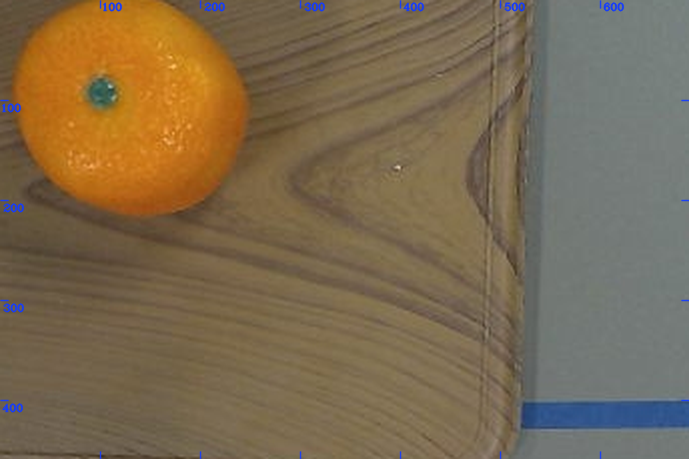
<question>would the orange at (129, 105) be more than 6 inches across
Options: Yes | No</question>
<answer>No</answer>
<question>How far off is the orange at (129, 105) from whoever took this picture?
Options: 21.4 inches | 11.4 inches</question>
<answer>11.4 inches</answer>
